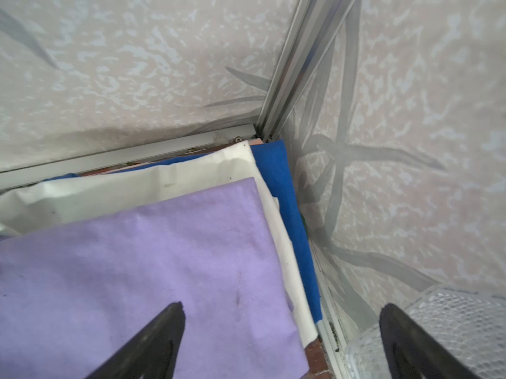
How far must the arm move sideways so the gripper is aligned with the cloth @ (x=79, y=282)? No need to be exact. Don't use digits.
Left: fifteen centimetres
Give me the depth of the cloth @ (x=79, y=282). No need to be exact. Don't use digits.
Sixteen centimetres
